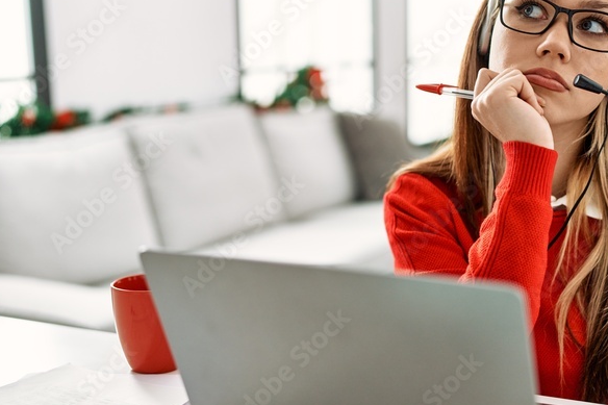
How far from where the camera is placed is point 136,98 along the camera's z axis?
3386 millimetres

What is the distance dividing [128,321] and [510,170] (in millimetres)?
508

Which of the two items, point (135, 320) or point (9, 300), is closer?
point (135, 320)

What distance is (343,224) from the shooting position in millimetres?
3428

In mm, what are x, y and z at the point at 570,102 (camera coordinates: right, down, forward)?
(360, -135, 1209)

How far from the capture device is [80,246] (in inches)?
101

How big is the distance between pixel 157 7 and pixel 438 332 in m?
2.98

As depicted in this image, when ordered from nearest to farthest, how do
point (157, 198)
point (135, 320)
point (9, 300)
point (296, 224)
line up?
point (135, 320) → point (9, 300) → point (157, 198) → point (296, 224)

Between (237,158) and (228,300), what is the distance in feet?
8.38

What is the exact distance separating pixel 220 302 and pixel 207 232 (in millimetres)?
2317

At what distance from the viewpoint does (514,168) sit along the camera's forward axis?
1.12 meters

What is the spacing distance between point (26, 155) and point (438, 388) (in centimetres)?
205

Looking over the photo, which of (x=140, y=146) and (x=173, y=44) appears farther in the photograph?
(x=173, y=44)

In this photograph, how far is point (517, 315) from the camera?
0.62 metres

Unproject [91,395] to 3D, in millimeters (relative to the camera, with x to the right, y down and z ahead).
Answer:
(-245, 222, 1038)

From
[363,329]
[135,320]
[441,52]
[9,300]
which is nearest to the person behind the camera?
[363,329]

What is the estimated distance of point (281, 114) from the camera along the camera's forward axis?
3.74m

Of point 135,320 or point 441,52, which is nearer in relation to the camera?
point 135,320

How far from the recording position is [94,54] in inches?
126

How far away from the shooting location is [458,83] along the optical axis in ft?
4.57

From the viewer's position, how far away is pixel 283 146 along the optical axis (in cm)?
359

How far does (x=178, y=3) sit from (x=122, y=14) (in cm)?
34

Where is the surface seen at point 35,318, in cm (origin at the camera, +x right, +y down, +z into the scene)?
(-60, 26, 203)
